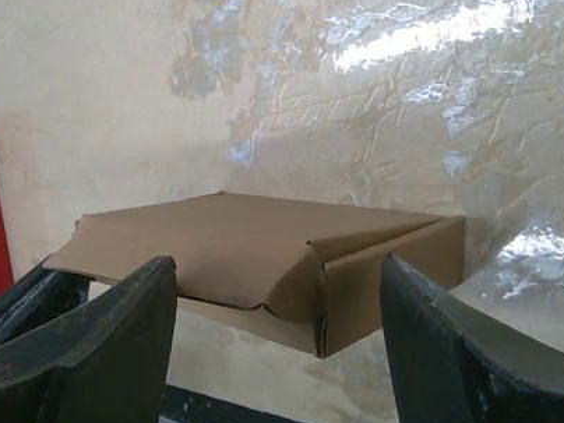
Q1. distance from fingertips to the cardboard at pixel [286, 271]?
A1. Estimated at 6 mm.

